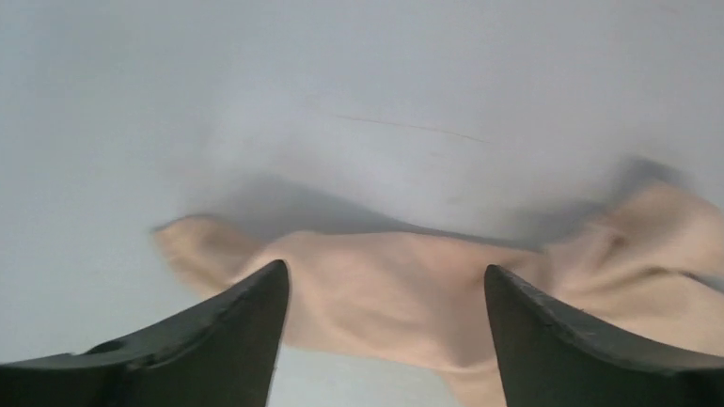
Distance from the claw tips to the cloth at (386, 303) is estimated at 132 mm.
